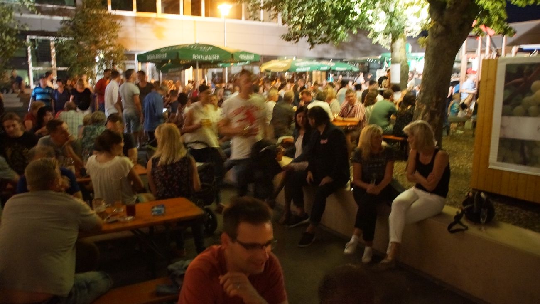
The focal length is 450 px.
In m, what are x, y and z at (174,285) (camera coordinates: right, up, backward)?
(-0.67, -0.93, -3.16)

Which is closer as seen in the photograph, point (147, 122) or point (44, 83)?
point (147, 122)

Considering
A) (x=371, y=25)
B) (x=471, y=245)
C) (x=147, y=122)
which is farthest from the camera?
(x=371, y=25)

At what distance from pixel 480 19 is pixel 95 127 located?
259 inches

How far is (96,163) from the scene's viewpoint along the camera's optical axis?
4.70 meters

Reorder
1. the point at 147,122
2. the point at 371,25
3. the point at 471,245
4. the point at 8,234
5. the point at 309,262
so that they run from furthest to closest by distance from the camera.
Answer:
the point at 371,25 → the point at 147,122 → the point at 309,262 → the point at 471,245 → the point at 8,234

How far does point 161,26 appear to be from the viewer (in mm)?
22281

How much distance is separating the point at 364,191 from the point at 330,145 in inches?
28.2

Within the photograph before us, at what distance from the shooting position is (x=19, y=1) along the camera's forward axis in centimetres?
1673

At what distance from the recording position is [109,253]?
201 inches

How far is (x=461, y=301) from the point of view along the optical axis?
13.3 feet

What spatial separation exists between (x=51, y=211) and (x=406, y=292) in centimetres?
228

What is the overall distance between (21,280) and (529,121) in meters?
5.54

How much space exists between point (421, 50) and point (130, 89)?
23.7 meters

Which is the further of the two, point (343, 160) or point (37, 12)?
point (37, 12)

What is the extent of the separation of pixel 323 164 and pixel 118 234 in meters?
2.52

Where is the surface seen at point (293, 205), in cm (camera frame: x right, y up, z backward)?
(34, -76, -641)

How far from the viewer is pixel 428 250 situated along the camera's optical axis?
14.5ft

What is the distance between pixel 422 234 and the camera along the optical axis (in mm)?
4492

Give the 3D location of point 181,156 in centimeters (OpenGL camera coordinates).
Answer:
(-95, -5, -481)

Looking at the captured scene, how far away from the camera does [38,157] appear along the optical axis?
4.48 meters

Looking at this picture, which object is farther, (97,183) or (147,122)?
(147,122)

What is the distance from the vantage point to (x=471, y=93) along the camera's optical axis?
55.8ft
